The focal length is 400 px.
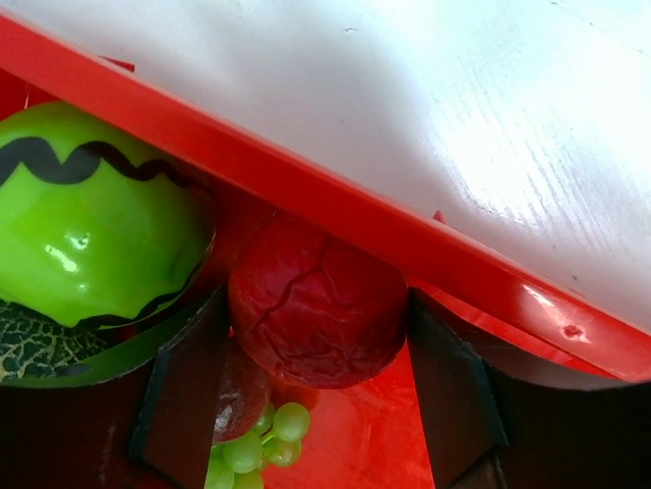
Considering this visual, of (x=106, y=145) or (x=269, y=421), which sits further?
(x=269, y=421)

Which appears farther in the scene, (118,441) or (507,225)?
(507,225)

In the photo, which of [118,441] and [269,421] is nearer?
[118,441]

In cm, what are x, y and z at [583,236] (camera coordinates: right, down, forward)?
(10.5, -0.5, 16.0)

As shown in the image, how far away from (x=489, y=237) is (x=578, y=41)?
0.256ft

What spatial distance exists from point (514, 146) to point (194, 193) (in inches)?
4.85

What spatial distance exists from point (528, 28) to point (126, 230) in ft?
0.513

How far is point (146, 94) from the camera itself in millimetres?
102

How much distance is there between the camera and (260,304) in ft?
0.395

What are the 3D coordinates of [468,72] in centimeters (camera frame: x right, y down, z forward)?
(5.5, -6.8, 15.2)

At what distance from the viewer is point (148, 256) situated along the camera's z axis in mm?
125

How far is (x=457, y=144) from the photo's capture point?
0.525 feet

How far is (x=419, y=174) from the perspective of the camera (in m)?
0.166

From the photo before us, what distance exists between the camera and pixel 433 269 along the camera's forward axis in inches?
3.84

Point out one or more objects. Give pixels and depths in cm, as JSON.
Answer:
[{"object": "netted melon", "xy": [31, 352], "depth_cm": 13.2}, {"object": "red fruit", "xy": [317, 306], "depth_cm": 11.7}, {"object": "grapes", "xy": [250, 448], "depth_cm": 18.5}, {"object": "glossy green ball", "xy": [81, 224], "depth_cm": 11.4}]

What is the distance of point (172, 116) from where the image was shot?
4.00 inches

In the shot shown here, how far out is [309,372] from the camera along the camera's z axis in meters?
0.124
